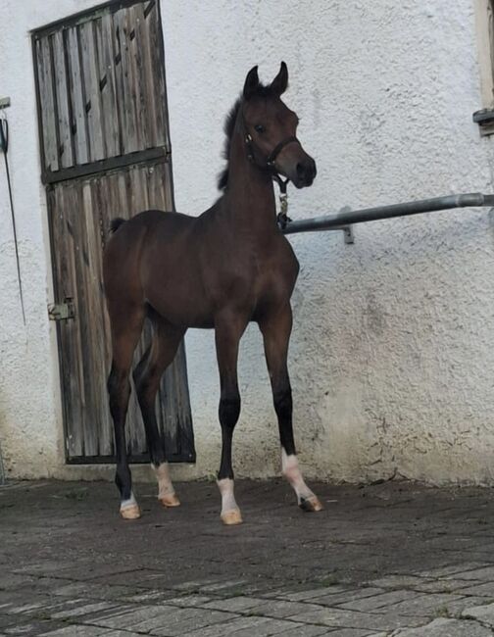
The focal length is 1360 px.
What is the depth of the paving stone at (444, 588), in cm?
489.5
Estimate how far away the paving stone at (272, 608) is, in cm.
477.7
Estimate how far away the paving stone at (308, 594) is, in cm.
503.9
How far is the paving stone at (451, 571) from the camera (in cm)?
521.9
